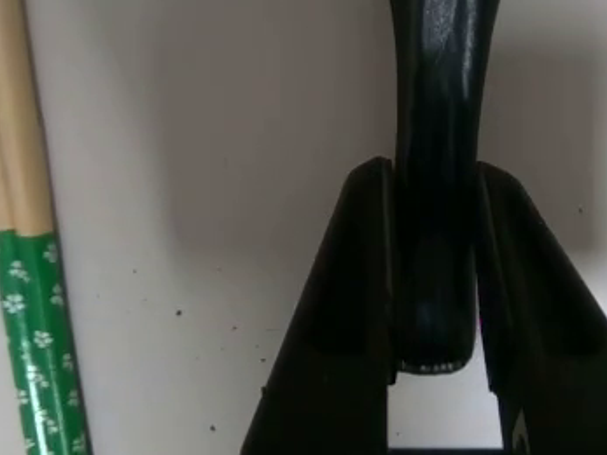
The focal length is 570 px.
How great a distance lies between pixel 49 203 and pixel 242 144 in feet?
0.163

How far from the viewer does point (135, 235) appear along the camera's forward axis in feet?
0.510

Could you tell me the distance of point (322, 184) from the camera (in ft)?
0.477

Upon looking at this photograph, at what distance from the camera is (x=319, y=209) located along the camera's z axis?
0.147 meters

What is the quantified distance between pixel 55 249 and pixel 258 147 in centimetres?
5.7

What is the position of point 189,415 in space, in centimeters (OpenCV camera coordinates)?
(-3.1, 5.3, 17.0)

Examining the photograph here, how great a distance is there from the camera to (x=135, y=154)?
0.489 ft

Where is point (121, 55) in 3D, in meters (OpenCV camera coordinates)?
(-0.043, -0.042, 0.142)

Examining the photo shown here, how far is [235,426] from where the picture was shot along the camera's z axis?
0.557 feet

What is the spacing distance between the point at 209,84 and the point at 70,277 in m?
0.063

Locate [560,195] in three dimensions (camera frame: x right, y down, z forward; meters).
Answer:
(0.066, -0.008, 0.137)

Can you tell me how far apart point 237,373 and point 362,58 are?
9.2 cm

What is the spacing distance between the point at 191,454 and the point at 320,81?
0.113 m

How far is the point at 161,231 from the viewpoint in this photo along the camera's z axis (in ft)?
0.507

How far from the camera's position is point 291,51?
137 millimetres

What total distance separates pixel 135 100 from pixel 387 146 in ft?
0.205

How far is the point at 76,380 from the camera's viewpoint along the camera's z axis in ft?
0.536

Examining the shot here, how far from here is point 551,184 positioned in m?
0.137
